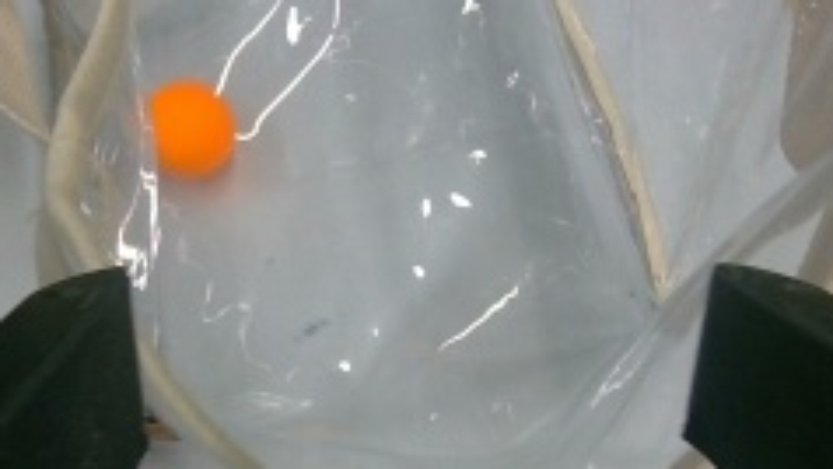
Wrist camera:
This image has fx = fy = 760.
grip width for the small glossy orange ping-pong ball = 3 centimeters
